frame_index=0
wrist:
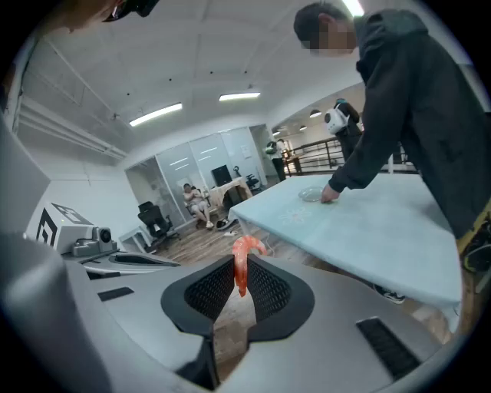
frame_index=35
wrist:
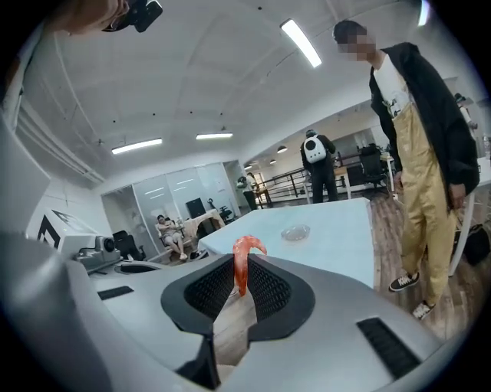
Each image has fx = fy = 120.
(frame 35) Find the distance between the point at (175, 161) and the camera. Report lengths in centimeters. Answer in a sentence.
The distance between the camera and the point at (175, 161) comes out to 330 centimetres.
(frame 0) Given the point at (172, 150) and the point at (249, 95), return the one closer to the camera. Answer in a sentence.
Looking at the point at (172, 150) and the point at (249, 95), the camera sits closer to the point at (249, 95).
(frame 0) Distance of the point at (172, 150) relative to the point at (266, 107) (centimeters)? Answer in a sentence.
A string stretched from the point at (266, 107) to the point at (172, 150) would measure 352 centimetres.
